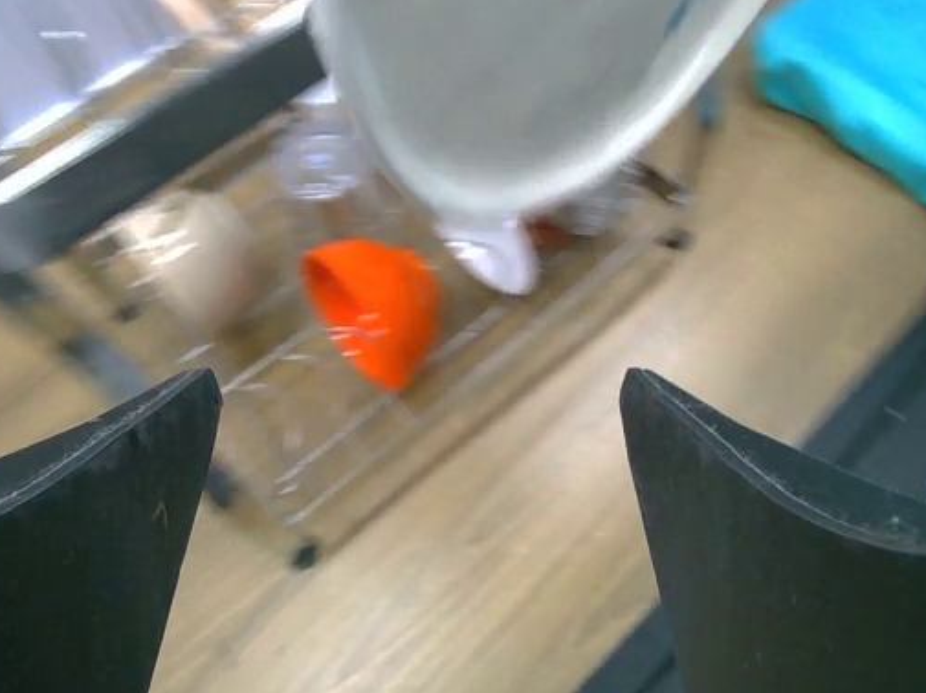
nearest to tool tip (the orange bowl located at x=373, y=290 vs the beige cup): The orange bowl
